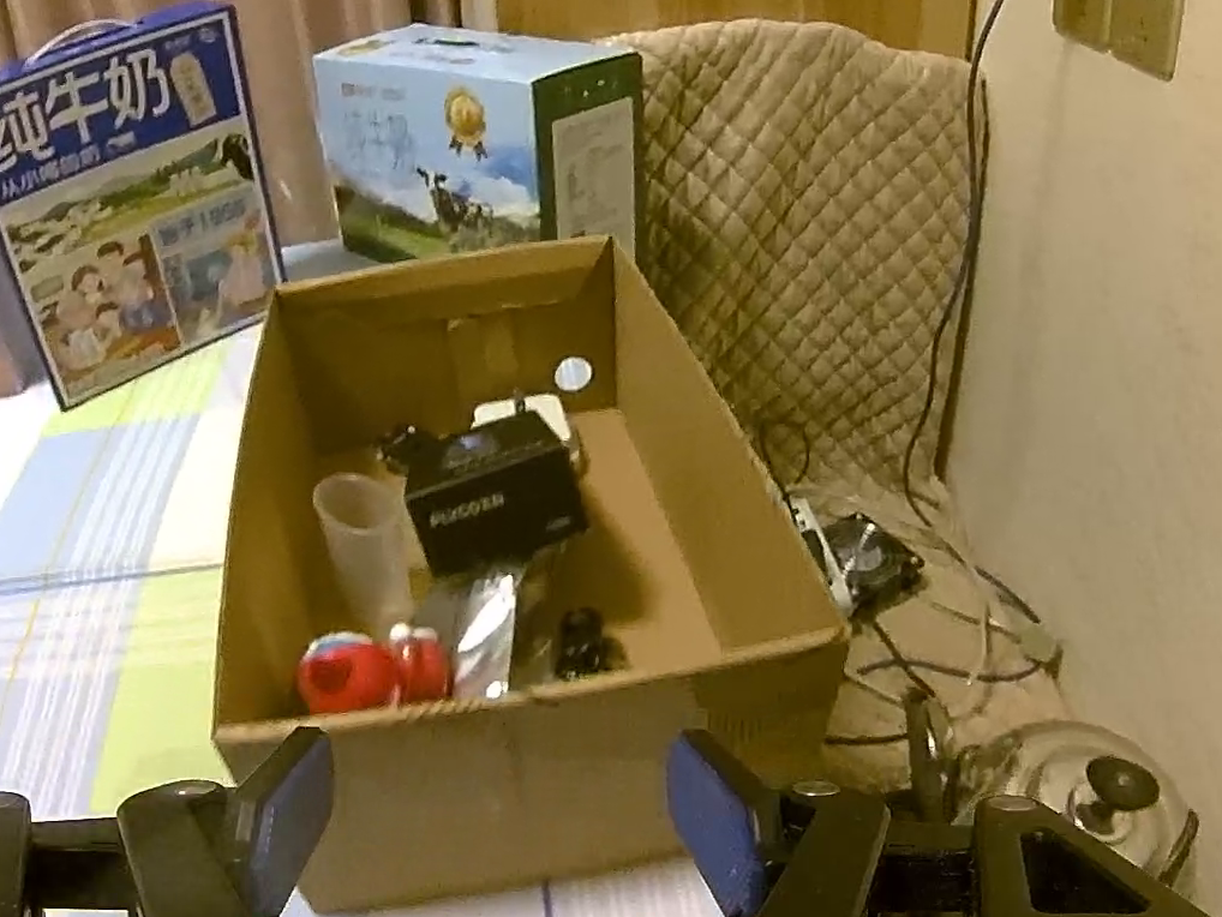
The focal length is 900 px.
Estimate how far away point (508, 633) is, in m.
0.393
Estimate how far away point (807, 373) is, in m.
0.917
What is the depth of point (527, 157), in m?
0.607
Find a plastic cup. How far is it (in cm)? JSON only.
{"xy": [358, 511], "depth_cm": 46.3}
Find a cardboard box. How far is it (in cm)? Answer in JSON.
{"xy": [457, 138], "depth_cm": 64.6}
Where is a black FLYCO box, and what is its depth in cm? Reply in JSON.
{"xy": [491, 496], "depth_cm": 41.2}
